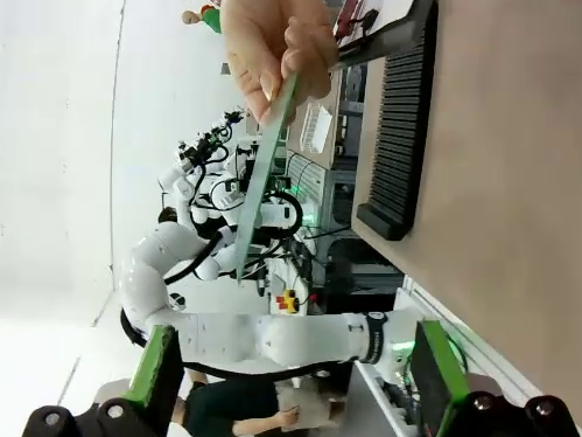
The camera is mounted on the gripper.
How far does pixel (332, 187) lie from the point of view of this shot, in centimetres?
~203.4 cm

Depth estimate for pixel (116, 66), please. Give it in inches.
~171.0 in

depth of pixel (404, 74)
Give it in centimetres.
~76.9 cm

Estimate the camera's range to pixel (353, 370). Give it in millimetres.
~1238 mm

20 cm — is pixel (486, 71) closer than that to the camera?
no

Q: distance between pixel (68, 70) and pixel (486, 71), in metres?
~4.886 m

